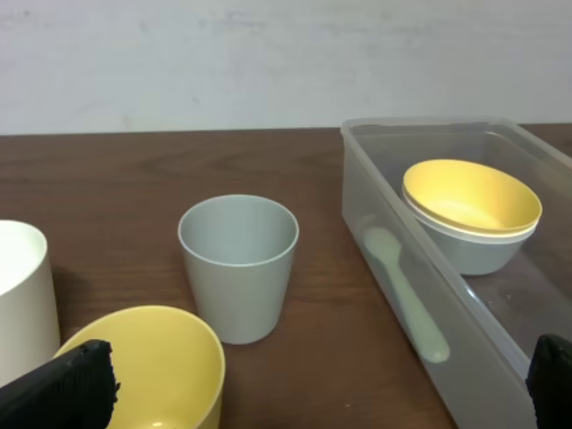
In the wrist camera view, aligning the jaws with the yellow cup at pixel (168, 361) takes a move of 0.08 m left and 0.10 m down.
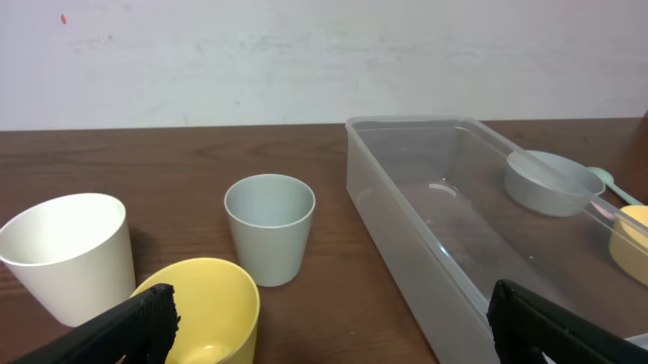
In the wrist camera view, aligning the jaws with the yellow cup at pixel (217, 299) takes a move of 0.08 m left and 0.10 m down.
